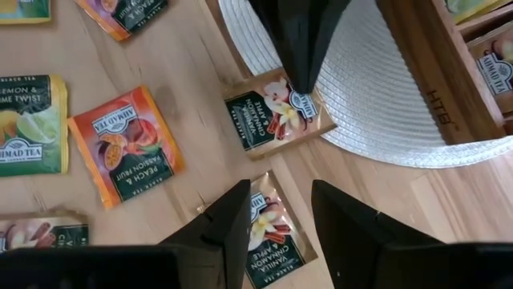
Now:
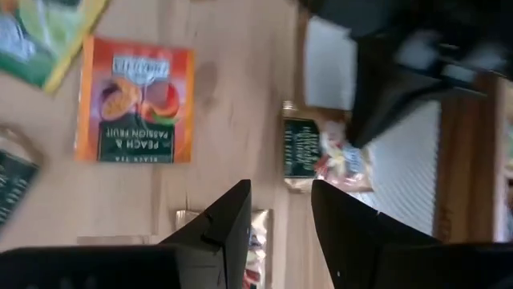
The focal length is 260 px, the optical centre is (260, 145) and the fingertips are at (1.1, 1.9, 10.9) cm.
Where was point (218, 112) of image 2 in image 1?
[188, 120]
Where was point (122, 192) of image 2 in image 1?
[151, 214]
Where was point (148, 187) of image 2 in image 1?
[167, 200]
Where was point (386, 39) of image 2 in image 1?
out of view
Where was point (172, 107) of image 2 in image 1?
[152, 135]
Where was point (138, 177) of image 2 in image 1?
[156, 198]
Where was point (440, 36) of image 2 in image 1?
out of view
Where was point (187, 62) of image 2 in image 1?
[145, 95]
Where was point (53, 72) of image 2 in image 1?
[61, 157]
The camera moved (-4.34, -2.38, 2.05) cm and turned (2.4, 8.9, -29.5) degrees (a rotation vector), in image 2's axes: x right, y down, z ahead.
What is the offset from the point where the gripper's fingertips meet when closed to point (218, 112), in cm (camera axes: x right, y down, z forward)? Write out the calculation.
In image 1: (188, 120)
Lens distortion: small
Corrected for the turn = (188, 120) rotated by (-2.4, -8.9, 29.5) degrees = (165, 85)
Shift in x = 165 - 218 = -53 px
Pixels from centre = 165 - 260 = -95 px
Depth = (focal length · move right - pixels from centre · move ahead) / shift = (260 · (-4.34) - (-95) · 2.05) / (-53) = (-1128.4 - (-194.75)) / (-53) = -933.65 / (-53) = 17.6 cm
Right of the camera = (x - centre x) · depth / focal length = (218 - 260) · 17.6 / 260 = -2.8 cm
Down from the camera = (y - centre y) · depth / focal length = (112 - 145) · 17.6 / 260 = -2.2 cm
From the fingertips = (right, down, depth) - fingertips = (-2.8, -2.2, 17.6) - (1.1, 1.9, 10.9) = (-3.9, -4.1, 6.7) cm
Would closing now pinch that exact spot? no
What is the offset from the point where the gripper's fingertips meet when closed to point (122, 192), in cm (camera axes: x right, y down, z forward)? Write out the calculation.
In image 1: (151, 214)
Lens distortion: small
Corrected for the turn = (151, 214) rotated by (-2.4, -8.9, 29.5) degrees = (75, 152)
Shift in x = 75 - 122 = -47 px
Pixels from centre = 75 - 260 = -185 px
Depth = (focal length · move right - pixels from centre · move ahead) / shift = (260 · (-4.34) - (-185) · 2.05) / (-47) = (-1128.4 - (-379.25)) / (-47) = -749.15 / (-47) = 15.9 cm
Right of the camera = (x - centre x) · depth / focal length = (122 - 260) · 15.9 / 260 = -8.4 cm
Down from the camera = (y - centre y) · depth / focal length = (192 - 145) · 15.9 / 260 = 2.9 cm
From the fingertips = (right, down, depth) - fingertips = (-8.4, 2.9, 15.9) - (1.1, 1.9, 10.9) = (-9.5, 1.0, 5.0) cm
Would closing now pinch that exact spot? no
